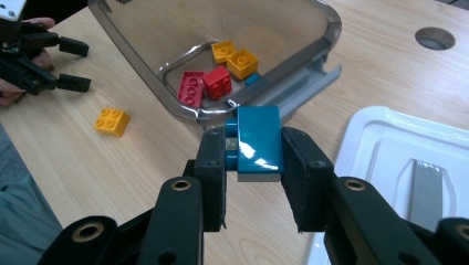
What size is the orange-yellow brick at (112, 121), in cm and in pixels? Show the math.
Physical size ≈ 3.7 cm
Edge pixels: (99, 115), (125, 128)
Size in the image = √((125 − 99)² + (128 − 115)²) = 29 px
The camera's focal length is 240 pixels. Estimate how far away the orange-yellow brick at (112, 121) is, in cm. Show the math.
Depth = focal length × physical size / size in the image = 240 × 3.7 / 29 = 30.6 cm
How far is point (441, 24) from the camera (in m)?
0.357
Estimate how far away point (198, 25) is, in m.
0.372
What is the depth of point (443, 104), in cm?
29.1
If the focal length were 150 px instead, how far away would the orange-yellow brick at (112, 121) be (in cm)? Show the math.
Depth = focal length × physical size / size in the image = 150 × 3.7 / 29 = 19.1 cm
